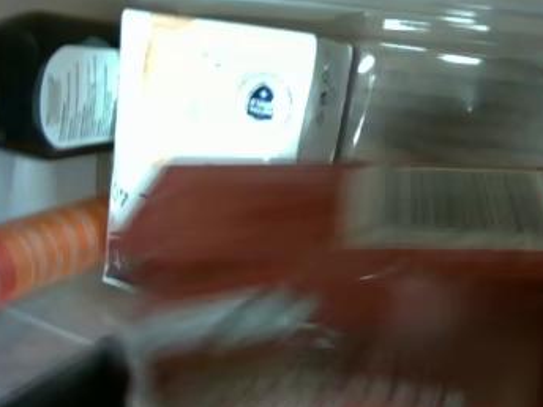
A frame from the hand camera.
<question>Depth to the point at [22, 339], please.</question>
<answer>31.4 centimeters</answer>
